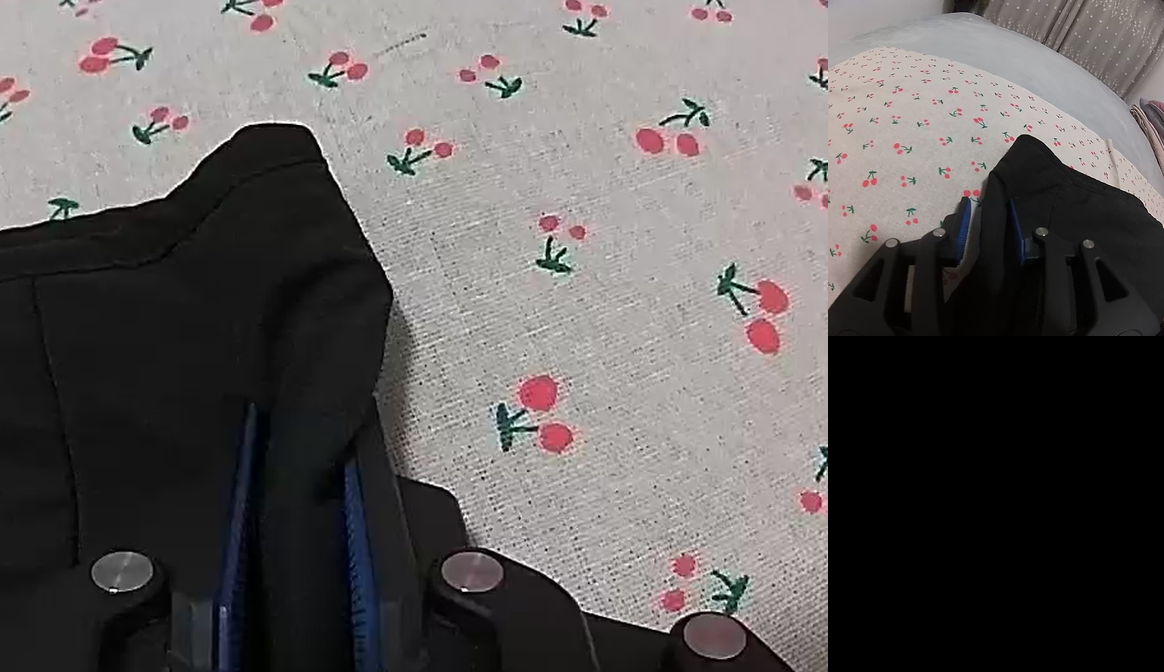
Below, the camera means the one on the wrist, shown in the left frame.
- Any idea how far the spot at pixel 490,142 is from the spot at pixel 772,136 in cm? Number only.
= 6.7
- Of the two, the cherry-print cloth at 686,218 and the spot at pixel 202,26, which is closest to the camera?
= cherry-print cloth at 686,218
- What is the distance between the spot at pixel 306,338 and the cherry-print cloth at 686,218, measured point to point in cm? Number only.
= 8.2
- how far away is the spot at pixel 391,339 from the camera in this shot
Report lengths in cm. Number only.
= 14.2
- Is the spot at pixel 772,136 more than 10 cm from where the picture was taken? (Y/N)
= Y.
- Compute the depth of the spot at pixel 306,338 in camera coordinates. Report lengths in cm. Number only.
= 12.6
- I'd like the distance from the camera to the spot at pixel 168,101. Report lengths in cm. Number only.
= 16.8
